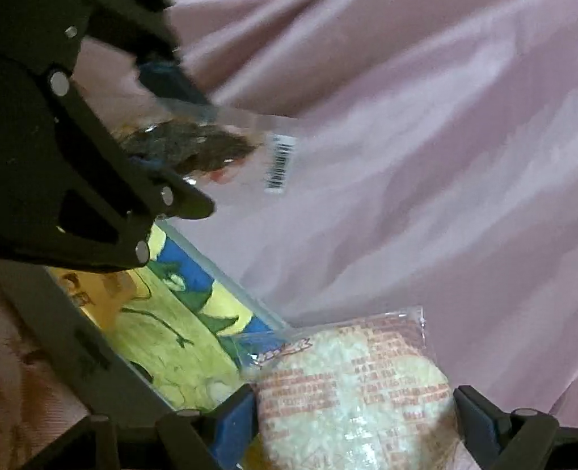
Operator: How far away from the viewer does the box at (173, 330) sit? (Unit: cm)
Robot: 29.8 cm.
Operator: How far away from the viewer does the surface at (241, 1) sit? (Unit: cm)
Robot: 36.8 cm.
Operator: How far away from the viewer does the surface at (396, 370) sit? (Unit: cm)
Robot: 12.6 cm.
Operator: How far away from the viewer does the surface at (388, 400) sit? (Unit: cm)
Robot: 11.9 cm.
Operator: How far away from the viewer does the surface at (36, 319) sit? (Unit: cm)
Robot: 17.6 cm.
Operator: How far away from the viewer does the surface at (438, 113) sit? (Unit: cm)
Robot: 45.1 cm.
